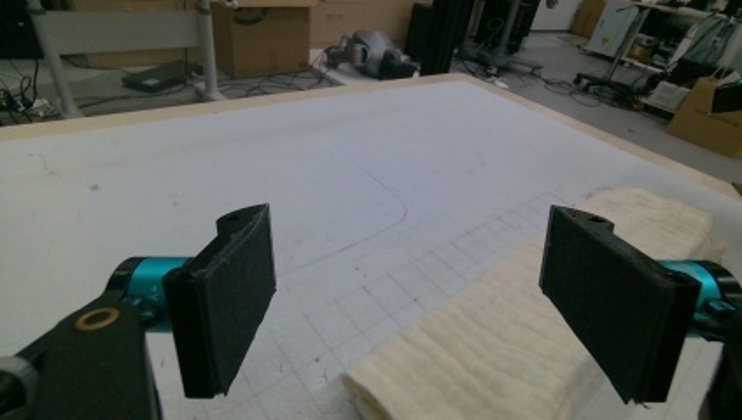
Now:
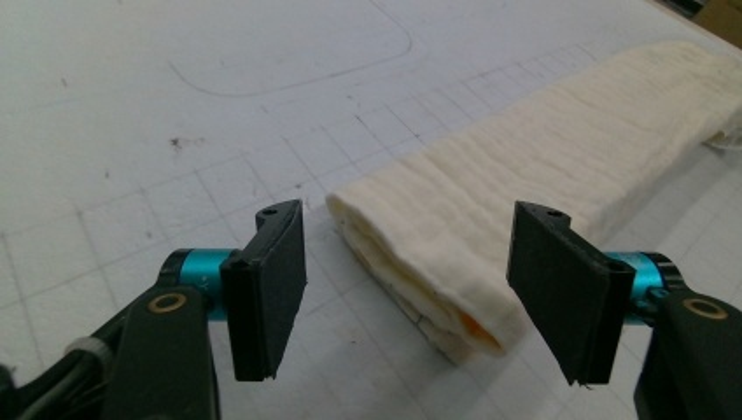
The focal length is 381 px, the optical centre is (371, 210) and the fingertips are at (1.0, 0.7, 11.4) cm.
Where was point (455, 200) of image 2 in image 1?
[448, 370]
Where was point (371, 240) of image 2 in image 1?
[380, 413]
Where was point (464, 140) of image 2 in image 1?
[454, 309]
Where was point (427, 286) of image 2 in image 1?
out of view
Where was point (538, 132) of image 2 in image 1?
[515, 294]
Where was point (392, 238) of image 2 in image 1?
[396, 415]
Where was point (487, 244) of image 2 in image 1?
[479, 411]
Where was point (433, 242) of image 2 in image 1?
[431, 413]
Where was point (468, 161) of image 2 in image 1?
[457, 329]
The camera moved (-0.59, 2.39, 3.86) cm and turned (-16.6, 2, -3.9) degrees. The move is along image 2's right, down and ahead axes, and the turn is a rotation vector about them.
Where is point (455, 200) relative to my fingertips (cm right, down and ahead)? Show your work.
Same point in image 1: (448, 370)
Lens distortion: small
Without the rotation = (448, 370) rotated by (16.6, -2, 3.9) degrees = (422, 255)
Disparity in y = 255 - 200 = 55 px
Pixels from centre = 255 - 210 = 45 px
Depth = (focal length × move down - pixels from centre × move ahead) / disparity = (381 × 2.39 - 45 × 3.86) / 55 = (910.59 - 173.7) / 55 = 736.89 / 55 = 13.4 cm
Right of the camera = (x - centre x) × depth / focal length = (455 - 371) × 13.4 / 381 = 3.0 cm
Down from the camera = (y - centre y) × depth / focal length = (200 - 210) × 13.4 / 381 = -0.4 cm
From the fingertips = (right, down, depth) - fingertips = (3.0, -0.4, 13.4) - (1.0, 0.7, 11.4) = (2.0, -1.1, 2.0) cm
Between the fingers? no
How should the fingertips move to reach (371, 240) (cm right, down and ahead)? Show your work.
Same point in image 1: (380, 413)
Lens distortion: small
Without the rotation = (380, 413) rotated by (16.6, -2, 3.9) degrees = (357, 287)
Disparity in y = 287 - 240 = 47 px
Pixels from centre = 287 - 210 = 77 px
Depth = (focal length × move down - pixels from centre × move ahead) / disparity = (381 × 2.39 - 77 × 3.86) / 47 = (910.59 - 297.22) / 47 = 613.37 / 47 = 13.1 cm
Right of the camera = (x - centre x) × depth / focal length = (371 - 371) × 13.1 / 381 = 0.0 cm
Down from the camera = (y - centre y) × depth / focal length = (240 - 210) × 13.1 / 381 = 1.0 cm
From the fingertips = (right, down, depth) - fingertips = (0.0, 1.0, 13.1) - (1.0, 0.7, 11.4) = (-1.0, 0.3, 1.7) cm
Between the fingers? no
